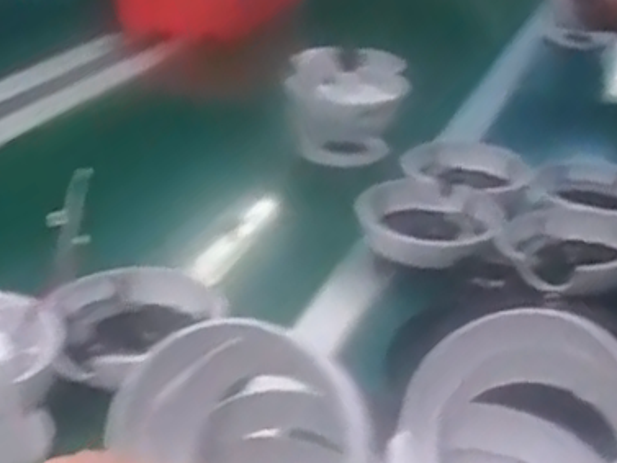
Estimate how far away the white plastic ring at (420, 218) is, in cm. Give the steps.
Edge pixels: (354, 204), (497, 231)
Physical size ≈ 12.5 cm
Apparent size = √((497 − 354)² + (231 − 204)²) = 146 px
Focal length ≈ 960 px
Distance from the camera = focal length × physical size ÷ apparent size = 960 × 12.5 ÷ 146 = 82.2 cm
